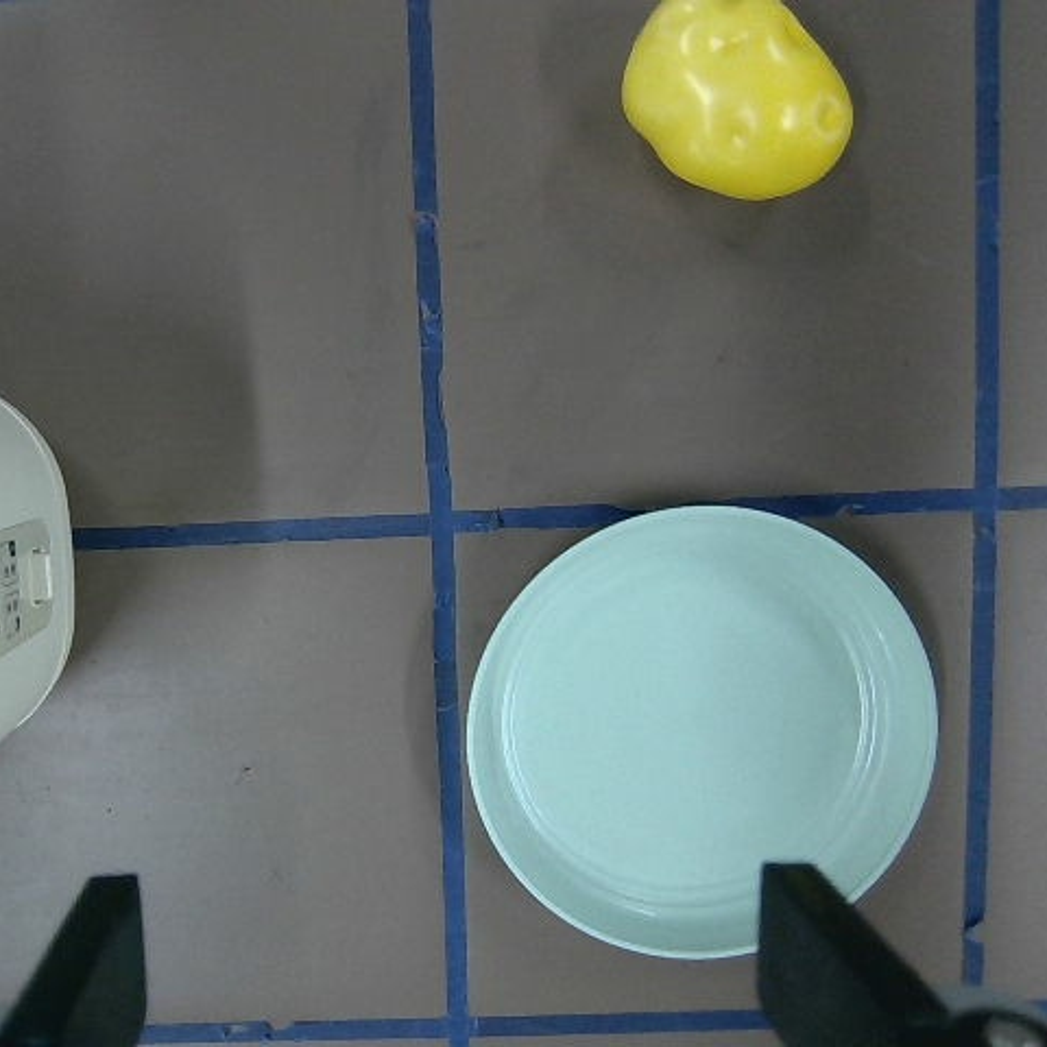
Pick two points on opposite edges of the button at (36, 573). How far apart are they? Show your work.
True span ~ 2.1 cm
Opposite edges: (34, 550), (39, 604)
Span in the image = sqrt((39 - 34)**2 + (604 - 550)**2) = 54 px
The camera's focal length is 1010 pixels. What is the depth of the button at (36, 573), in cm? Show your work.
Depth = focal length * true span / span in the image = 1010 * 2.1 / 54 = 39.3 cm
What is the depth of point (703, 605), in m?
0.447
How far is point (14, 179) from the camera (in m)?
0.444
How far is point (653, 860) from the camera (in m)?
0.461
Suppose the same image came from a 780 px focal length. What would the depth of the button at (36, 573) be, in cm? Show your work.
Depth = focal length * true span / span in the image = 780 * 2.1 / 54 = 30.3 cm
